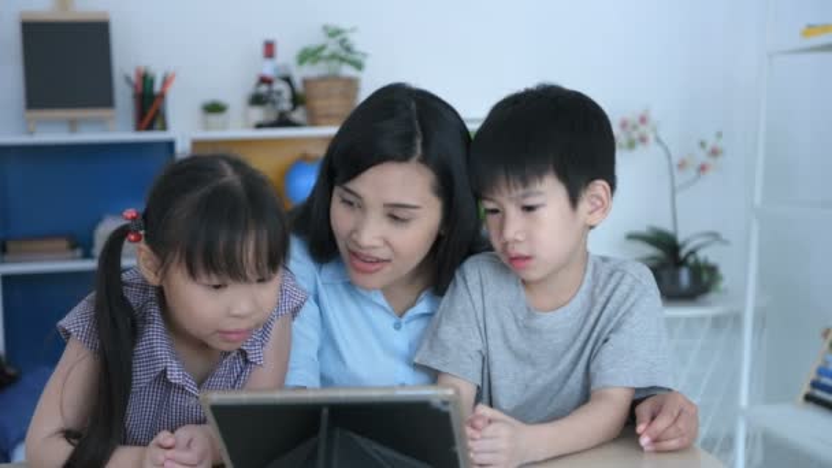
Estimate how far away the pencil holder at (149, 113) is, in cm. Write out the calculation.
Edges: (159, 94), (140, 131)
Physical span ≈ 13.2 cm
Span in pixels = √((159 - 140)² + (131 - 94)²) = 42 px
Focal length ≈ 900 px
Depth = focal length × physical span / span in pixels = 900 × 13.2 / 42 = 282.9 cm
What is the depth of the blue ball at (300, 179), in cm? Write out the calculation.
Edges: (306, 159), (292, 205)
Physical span ≈ 15.9 cm
Span in pixels = √((306 - 292)² + (205 - 159)²) = 48 px
Depth = focal length × physical span / span in pixels = 900 × 15.9 / 48 = 298.1 cm
